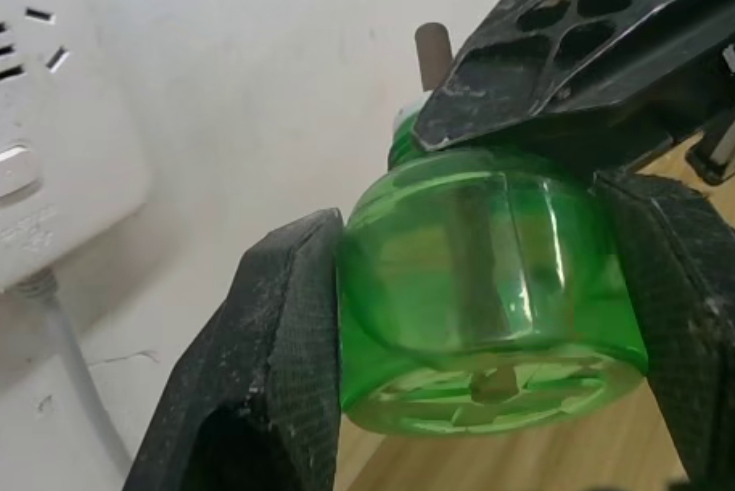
The bottle at (484, 314) sits 8.5 centimetres from the camera.
A gripper closing on the bottle at (484, 314) needs an opening of about 4.2 centimetres.
